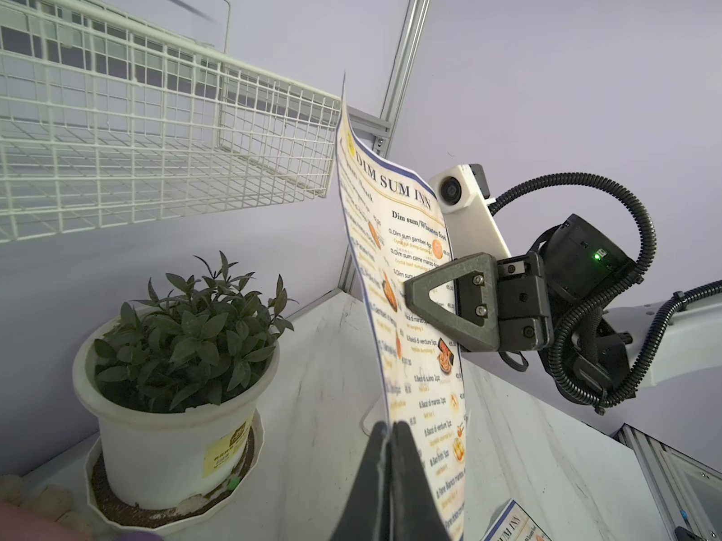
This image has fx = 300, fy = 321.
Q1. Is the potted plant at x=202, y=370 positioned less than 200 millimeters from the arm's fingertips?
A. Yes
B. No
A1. B.

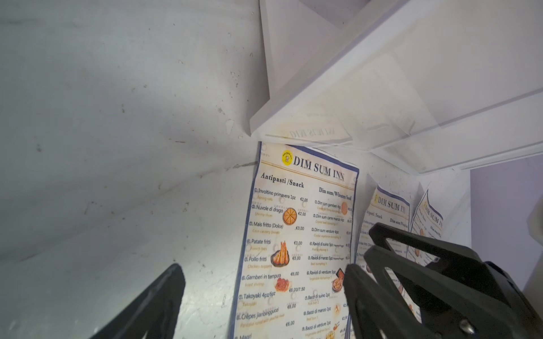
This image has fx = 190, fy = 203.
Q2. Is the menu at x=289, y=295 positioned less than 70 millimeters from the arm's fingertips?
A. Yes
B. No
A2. B.

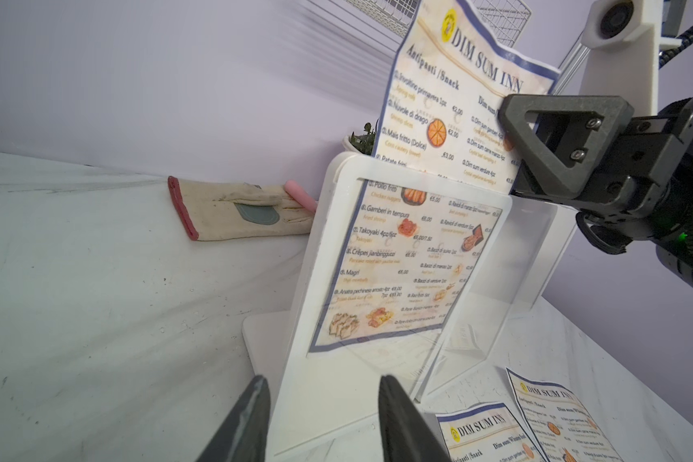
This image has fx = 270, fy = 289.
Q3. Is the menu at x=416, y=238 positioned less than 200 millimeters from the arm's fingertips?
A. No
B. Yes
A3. B.

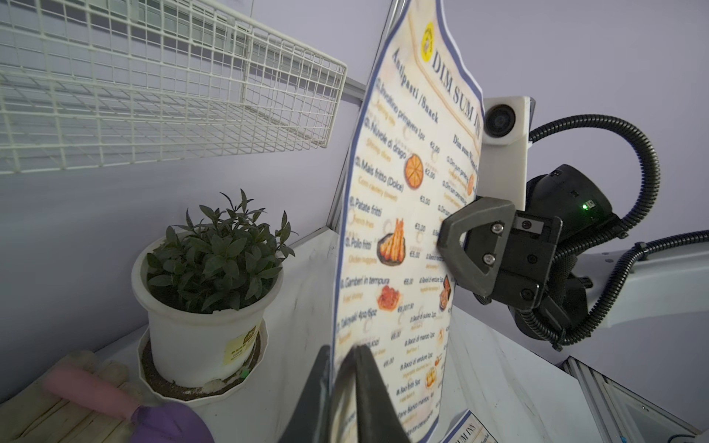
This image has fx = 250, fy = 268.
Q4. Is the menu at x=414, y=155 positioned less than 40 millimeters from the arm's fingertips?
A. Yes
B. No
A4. B.

